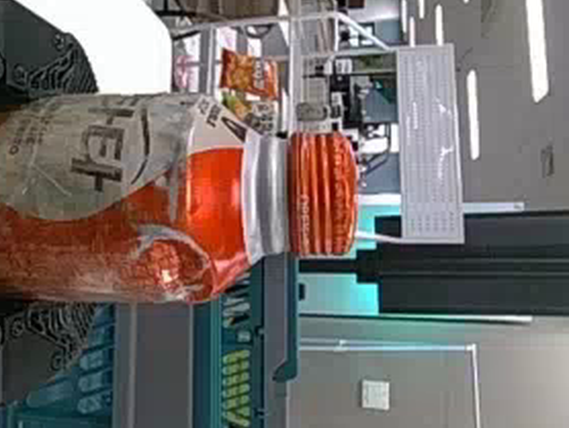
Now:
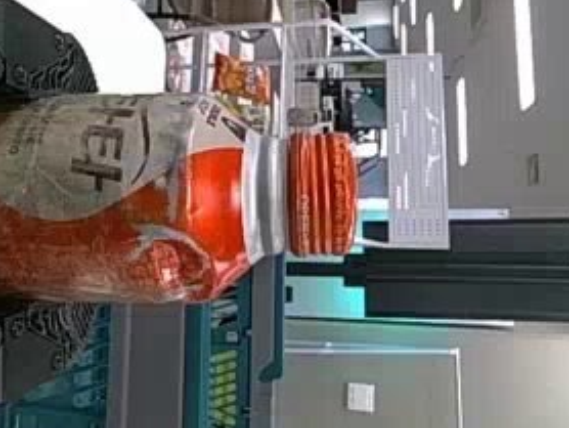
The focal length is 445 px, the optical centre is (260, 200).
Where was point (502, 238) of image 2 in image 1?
[518, 231]
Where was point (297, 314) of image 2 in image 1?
[311, 311]
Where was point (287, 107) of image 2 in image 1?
[296, 102]
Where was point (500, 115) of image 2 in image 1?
[513, 107]
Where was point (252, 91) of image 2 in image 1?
[260, 86]
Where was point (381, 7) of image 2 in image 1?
[389, 0]
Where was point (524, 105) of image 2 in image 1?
[538, 96]
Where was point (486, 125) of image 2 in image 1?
[498, 118]
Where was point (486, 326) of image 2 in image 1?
[503, 322]
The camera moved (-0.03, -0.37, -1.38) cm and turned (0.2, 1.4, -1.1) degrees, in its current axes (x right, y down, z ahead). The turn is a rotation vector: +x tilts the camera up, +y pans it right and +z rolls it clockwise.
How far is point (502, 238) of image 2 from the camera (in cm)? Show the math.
Same point in image 1: (518, 231)
Lens distortion: small
Without the rotation = (518, 231) rotated by (-0.2, -1.4, 1.1) degrees = (503, 237)
Disparity in x = 503 - 502 = 1 px, too small to triangulate
Estimated depth ≈ 147.7 cm
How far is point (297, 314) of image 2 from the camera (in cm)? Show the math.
Same point in image 1: (311, 311)
Lens distortion: small
Without the rotation = (311, 311) rotated by (-0.2, -1.4, 1.1) degrees = (298, 313)
Disparity in x = 298 - 297 = 1 px, too small to triangulate
Estimated depth ≈ 226.9 cm
